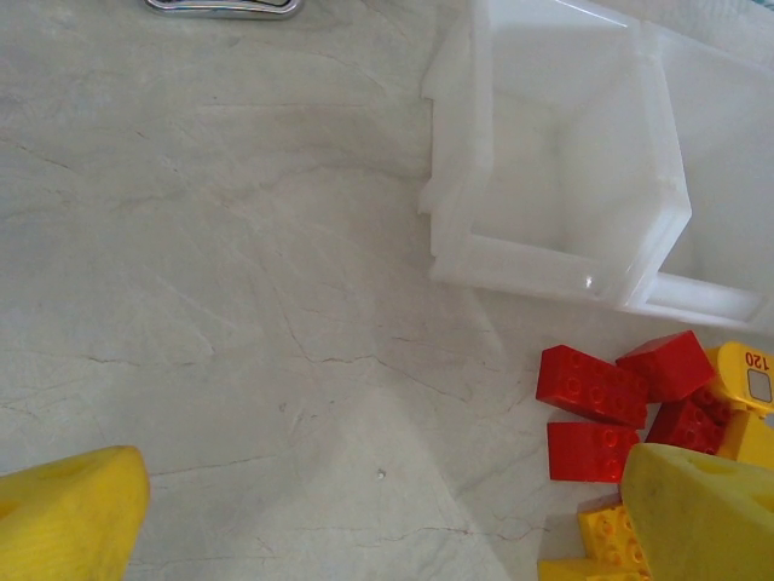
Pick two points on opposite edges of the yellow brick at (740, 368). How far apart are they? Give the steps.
True span ≈ 4.2 cm
Edges: (740, 344), (740, 409)
Span in the image = 409 − 344 = 65 px
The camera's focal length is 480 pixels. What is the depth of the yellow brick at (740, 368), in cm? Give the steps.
Depth = focal length × true span / span in the image = 480 × 4.2 / 65 = 31.0 cm
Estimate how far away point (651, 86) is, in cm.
28.2
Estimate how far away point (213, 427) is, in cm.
22.4
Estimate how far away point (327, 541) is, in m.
0.224
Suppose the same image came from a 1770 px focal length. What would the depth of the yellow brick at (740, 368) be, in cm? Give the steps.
Depth = focal length × true span / span in the image = 1770 × 4.2 / 65 = 114.4 cm
